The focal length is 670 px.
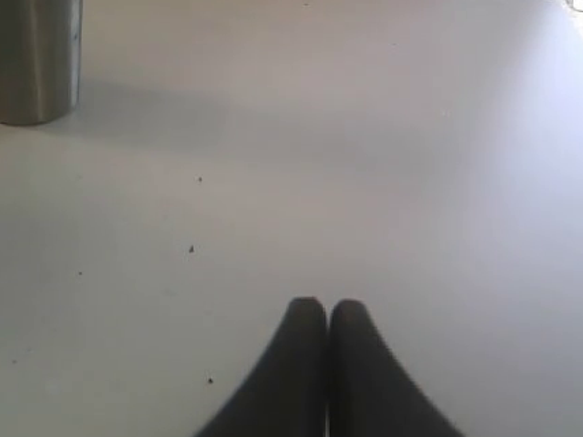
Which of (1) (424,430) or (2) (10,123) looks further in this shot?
(2) (10,123)

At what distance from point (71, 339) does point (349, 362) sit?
8.95 inches

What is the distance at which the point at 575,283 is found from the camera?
362 millimetres

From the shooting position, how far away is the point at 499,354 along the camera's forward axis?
31.8 cm

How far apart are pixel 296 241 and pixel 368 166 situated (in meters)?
0.09

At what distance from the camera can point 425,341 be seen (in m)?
0.32

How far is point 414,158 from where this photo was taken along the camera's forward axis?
43.4 centimetres

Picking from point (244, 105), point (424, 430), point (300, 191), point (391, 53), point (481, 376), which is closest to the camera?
point (424, 430)

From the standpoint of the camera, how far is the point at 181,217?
1.186 ft

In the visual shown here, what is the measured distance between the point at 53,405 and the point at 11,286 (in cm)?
6.8

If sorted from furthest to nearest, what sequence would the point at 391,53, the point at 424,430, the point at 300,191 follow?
the point at 391,53, the point at 300,191, the point at 424,430

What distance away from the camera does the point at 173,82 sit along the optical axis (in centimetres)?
46.5

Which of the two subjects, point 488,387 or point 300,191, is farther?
point 300,191

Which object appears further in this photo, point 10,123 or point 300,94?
point 300,94

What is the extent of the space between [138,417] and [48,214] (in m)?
0.13

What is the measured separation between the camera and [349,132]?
0.45 metres

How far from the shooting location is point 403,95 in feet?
1.63

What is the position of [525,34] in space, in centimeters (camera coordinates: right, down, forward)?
(21.9, -17.2, 61.6)

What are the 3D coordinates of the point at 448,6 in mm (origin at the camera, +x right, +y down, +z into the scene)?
(154, -208, 645)

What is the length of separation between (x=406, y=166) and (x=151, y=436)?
23.6 cm

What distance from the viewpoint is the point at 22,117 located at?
1.317ft

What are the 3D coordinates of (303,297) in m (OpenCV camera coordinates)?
(0.006, 0.038, 0.325)

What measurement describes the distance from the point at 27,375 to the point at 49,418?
23 millimetres
